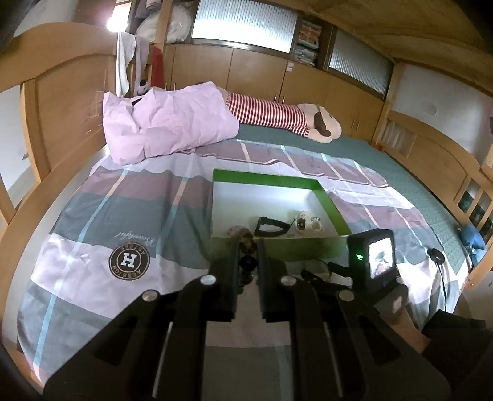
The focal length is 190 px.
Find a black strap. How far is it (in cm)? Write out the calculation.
Location: (264, 220)
Edge pixels: (256, 225), (287, 232)
Size in pixels = sqrt((287 - 256)**2 + (232 - 225)**2) = 32 px
True size ~ 6.9 cm
Distance from the camera = focal length * true size / size in pixels = 190 * 6.9 / 32 = 41.0 cm
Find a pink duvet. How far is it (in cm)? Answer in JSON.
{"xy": [168, 121], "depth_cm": 56.9}
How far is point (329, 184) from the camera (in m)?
0.628
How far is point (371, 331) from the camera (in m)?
0.043
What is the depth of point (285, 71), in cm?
109.2
